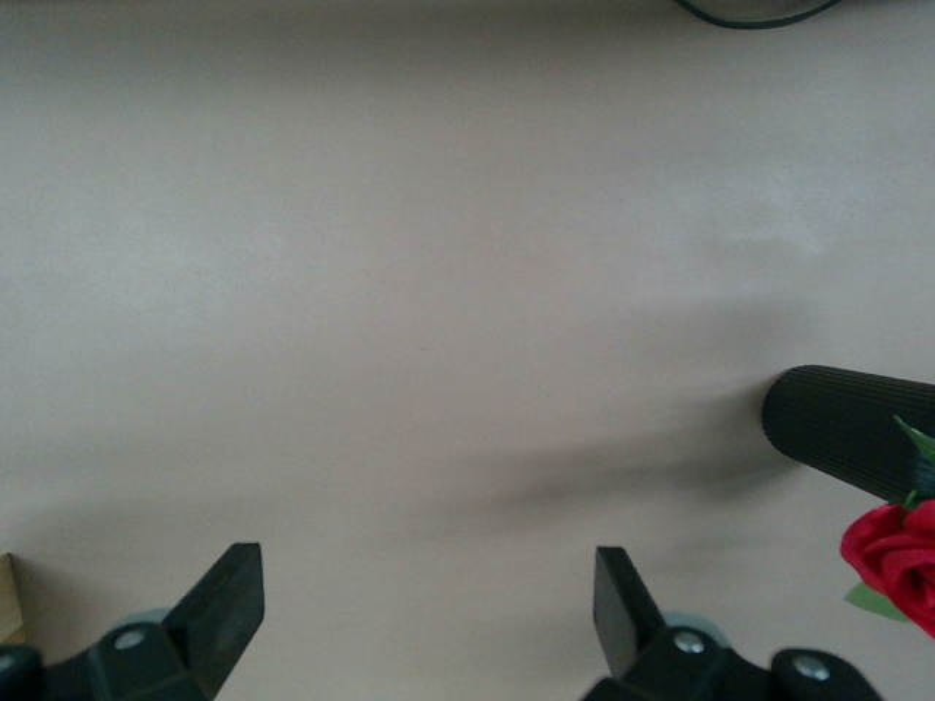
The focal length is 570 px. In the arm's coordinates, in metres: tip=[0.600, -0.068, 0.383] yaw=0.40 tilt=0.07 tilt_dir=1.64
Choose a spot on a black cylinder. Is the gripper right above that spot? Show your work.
Black cylinder: pixel (829, 419)
Going straight down, the gripper lands at: (448, 392)
Offset right in the image: about 0.314 m
Offset up in the image: about -0.018 m
Image right, in the arm's axes = (cos(yaw), sin(yaw)) = (cos(0.40), sin(0.40)) = (0.921, 0.389)
Image up, in the arm's axes = (-sin(yaw), cos(yaw)) = (-0.389, 0.921)
Move = offset right * image right + offset up * image up = 0.314 * (0.921, 0.389) + (-0.018) * (-0.389, 0.921) = (0.296, 0.106) m
New position = tip + move = (0.600, -0.068) + (0.296, 0.106) = (0.896, 0.038) m
Distance to move = sqrt(0.296^2 + 0.106^2) = 0.314 m
Lined up (within 0.02 m)? 0.314 >= 0.02, so no
